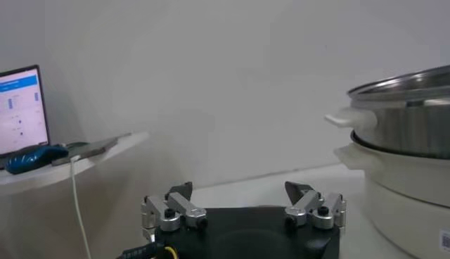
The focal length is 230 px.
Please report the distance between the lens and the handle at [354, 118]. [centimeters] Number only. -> 30.3
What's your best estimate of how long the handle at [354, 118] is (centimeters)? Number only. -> 7.0
